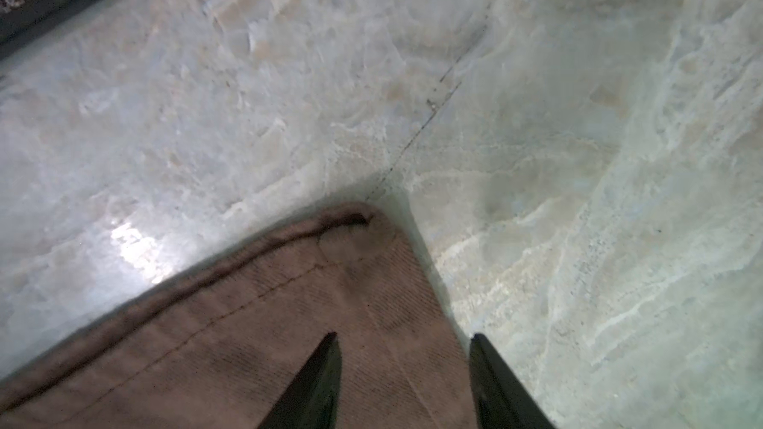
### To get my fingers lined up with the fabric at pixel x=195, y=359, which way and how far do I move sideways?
left 0.073 m

